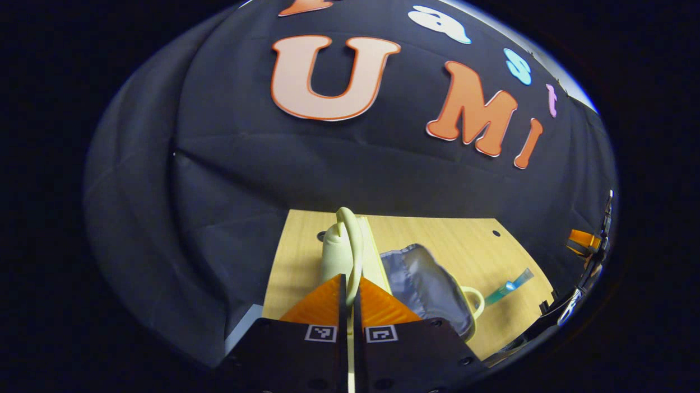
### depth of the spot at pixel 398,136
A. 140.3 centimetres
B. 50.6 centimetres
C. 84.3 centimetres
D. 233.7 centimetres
B. 50.6 centimetres

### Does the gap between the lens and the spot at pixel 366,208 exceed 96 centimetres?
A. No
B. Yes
A. No

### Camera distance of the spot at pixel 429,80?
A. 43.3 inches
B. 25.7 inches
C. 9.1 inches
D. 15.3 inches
D. 15.3 inches

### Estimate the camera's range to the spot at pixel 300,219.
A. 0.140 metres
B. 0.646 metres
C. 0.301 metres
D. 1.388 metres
B. 0.646 metres

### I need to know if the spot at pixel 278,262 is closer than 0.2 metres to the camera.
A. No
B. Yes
A. No

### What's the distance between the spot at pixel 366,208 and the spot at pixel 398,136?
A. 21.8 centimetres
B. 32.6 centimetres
B. 32.6 centimetres

